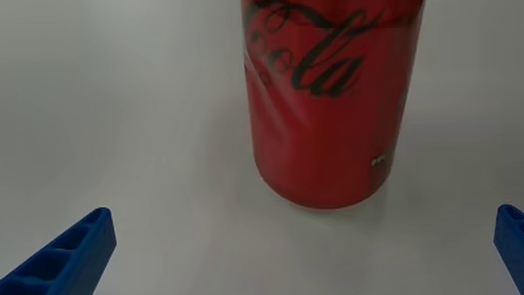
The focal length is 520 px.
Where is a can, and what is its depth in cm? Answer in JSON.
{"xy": [333, 12], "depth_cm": 15.9}
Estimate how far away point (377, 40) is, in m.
0.168
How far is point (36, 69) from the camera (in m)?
0.301
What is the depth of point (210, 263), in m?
0.215
